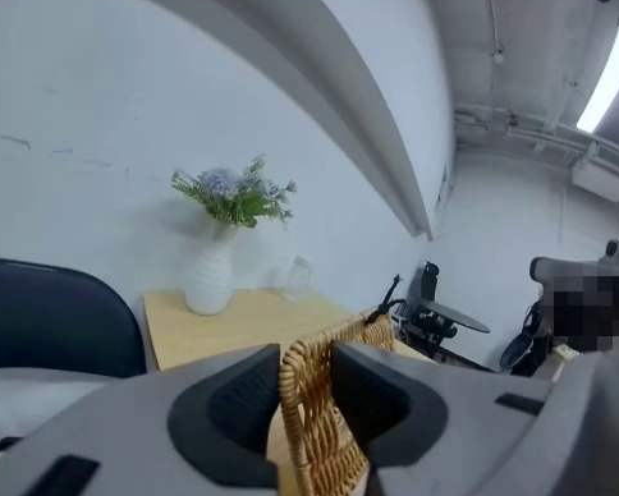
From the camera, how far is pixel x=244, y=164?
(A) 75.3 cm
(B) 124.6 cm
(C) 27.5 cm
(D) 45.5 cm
D

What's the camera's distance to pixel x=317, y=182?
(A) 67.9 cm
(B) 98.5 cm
A

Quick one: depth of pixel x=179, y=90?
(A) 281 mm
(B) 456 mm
A

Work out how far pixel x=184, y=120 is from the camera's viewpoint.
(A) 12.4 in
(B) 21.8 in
A

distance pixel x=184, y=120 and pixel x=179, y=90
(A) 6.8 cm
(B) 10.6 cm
A

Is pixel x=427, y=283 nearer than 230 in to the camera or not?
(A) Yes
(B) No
A

